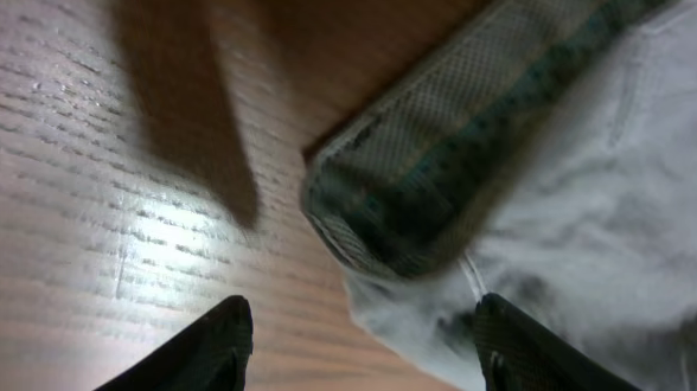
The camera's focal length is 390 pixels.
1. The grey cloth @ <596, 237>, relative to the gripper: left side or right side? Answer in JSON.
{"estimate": "right"}
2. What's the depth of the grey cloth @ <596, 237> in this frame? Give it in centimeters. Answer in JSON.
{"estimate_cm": 15.4}
